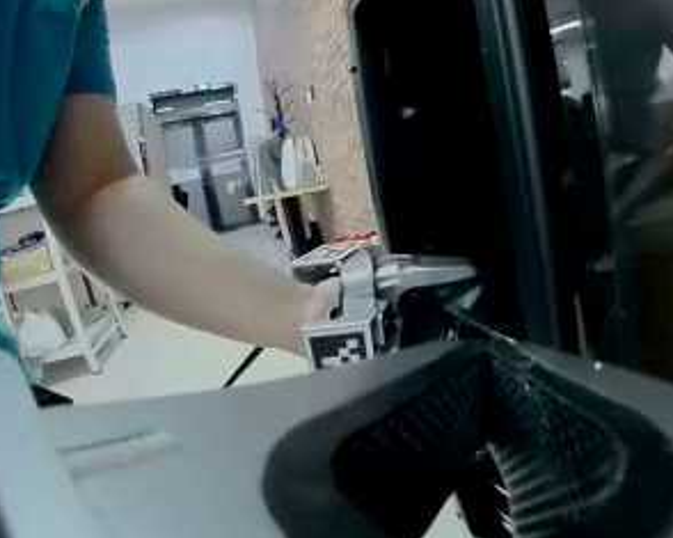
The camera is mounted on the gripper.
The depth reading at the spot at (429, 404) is 0.09 m.
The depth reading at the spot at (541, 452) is 0.08 m.
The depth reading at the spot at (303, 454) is 0.06 m.
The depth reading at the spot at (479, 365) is 0.10 m.
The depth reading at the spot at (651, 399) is 0.06 m.
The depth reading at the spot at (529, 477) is 0.09 m.
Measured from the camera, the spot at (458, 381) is 0.09 m away.
